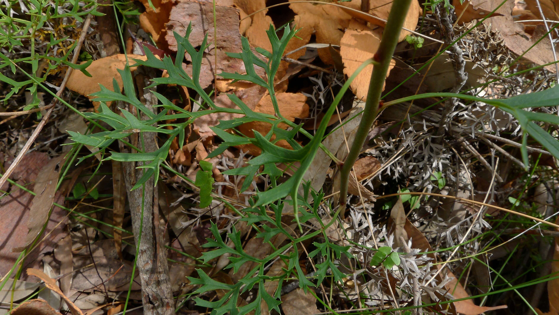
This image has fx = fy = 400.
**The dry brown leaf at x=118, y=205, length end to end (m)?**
That's around 0.066 metres.

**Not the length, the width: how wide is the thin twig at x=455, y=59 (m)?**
Just about 0.007 metres.

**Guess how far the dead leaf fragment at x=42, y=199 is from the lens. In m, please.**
I'd estimate 0.271 metres.

